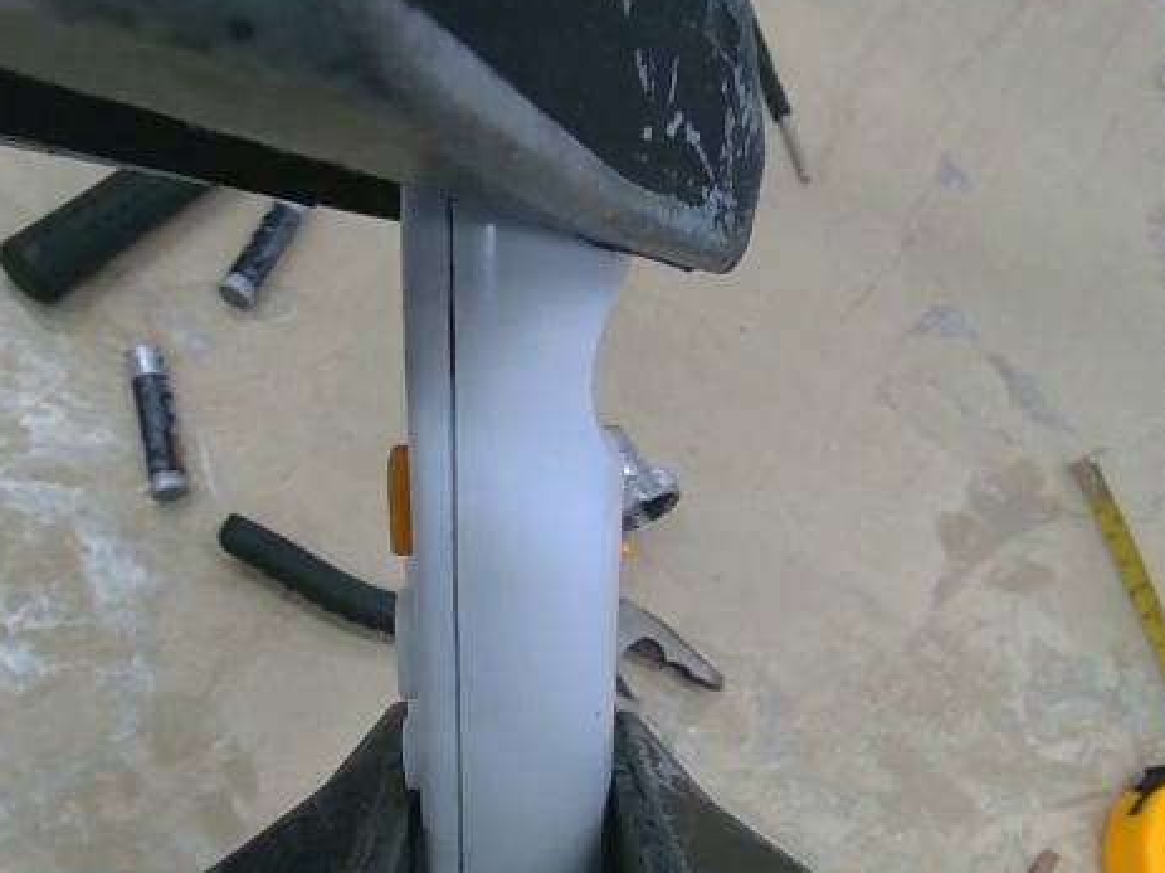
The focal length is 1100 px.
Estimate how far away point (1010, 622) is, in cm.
36.5
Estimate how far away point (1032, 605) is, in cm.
37.0
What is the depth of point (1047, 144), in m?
0.45
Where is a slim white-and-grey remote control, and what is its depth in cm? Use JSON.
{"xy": [522, 557], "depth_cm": 9.4}
